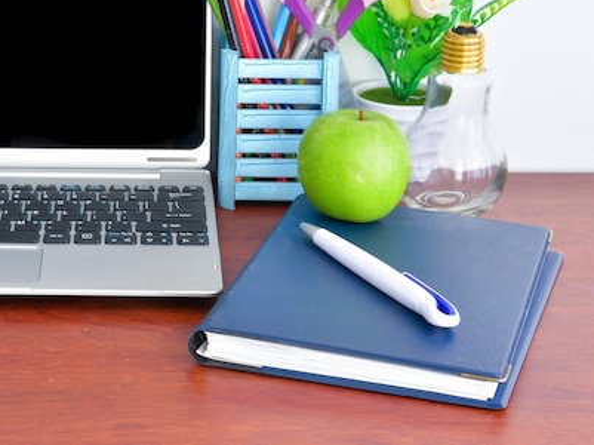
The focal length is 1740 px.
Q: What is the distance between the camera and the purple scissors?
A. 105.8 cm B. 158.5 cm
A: A.
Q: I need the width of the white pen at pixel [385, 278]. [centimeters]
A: 1.4 cm
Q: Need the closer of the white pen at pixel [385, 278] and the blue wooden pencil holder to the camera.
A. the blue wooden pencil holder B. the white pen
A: B.
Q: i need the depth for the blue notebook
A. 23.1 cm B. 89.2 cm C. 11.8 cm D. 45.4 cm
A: B.
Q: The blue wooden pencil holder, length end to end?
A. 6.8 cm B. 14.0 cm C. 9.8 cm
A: C.
